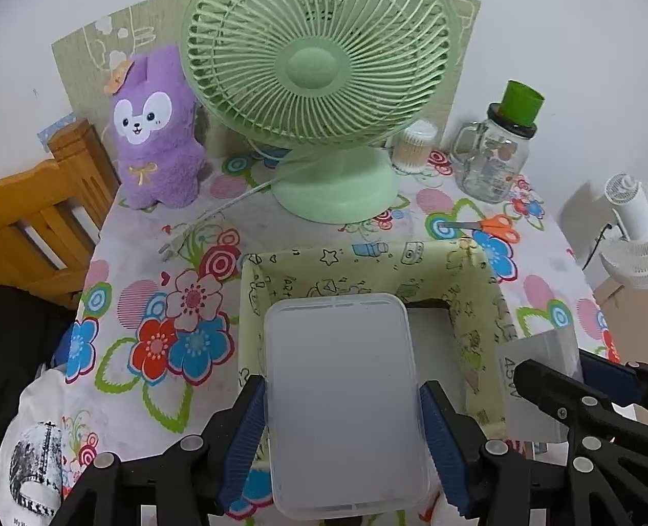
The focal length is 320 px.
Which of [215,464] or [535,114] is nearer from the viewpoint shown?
[215,464]

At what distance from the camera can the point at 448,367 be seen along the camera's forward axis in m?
0.275

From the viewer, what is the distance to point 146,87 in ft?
1.004

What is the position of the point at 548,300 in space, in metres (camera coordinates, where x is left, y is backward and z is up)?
(-0.288, -0.328, -0.040)

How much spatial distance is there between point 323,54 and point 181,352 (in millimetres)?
292

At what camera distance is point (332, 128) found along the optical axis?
24.8 centimetres

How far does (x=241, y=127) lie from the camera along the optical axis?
10.59 inches

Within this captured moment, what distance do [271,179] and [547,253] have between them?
41.1 centimetres

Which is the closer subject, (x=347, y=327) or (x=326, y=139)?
(x=347, y=327)

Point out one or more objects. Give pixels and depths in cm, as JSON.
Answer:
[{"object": "yellow fabric bin", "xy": [374, 257], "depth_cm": 24.2}, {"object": "frosted plastic box", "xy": [344, 401], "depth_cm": 10.4}]

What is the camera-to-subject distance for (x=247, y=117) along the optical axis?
24.0 cm

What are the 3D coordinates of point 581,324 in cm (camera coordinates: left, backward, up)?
(-34.1, -30.7, -7.0)

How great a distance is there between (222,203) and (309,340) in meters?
0.344

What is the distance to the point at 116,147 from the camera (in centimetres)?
34.1

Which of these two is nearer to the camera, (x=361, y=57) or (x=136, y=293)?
(x=361, y=57)

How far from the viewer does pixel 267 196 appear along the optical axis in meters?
0.419

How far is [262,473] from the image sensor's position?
0.727ft

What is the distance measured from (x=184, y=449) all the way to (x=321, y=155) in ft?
1.210
